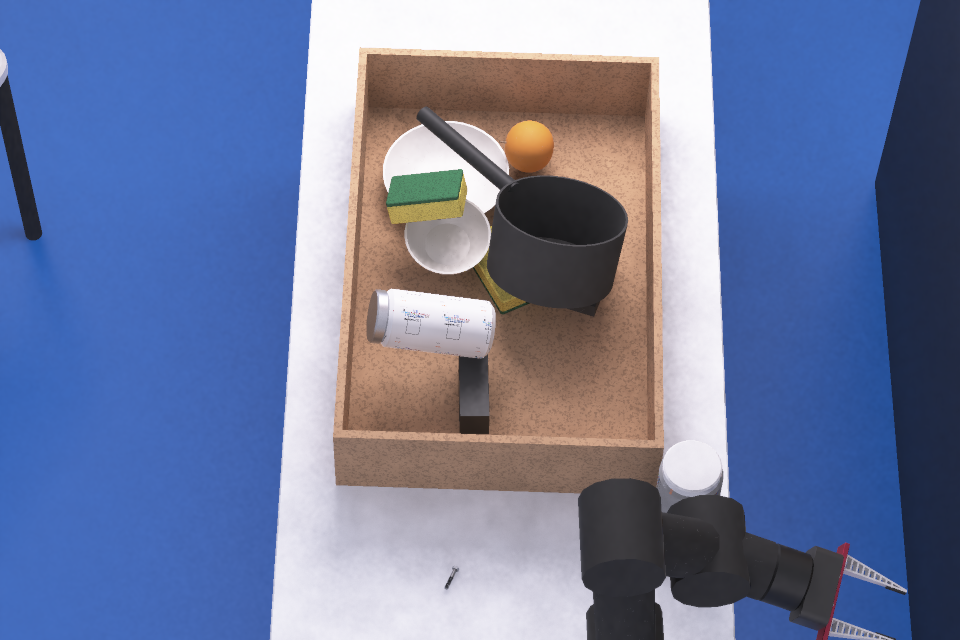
camera to the jar at 431,323 distance pls
Answer in m. Answer: 3.19 metres.
I'd like to know the distance between the block at 473,395 and the bowl at 450,241. Answer in m. Answer: 0.25 metres.
How far is the bowl at 450,241 from me, looking through this camera? Answer in m. Answer: 3.37 metres.
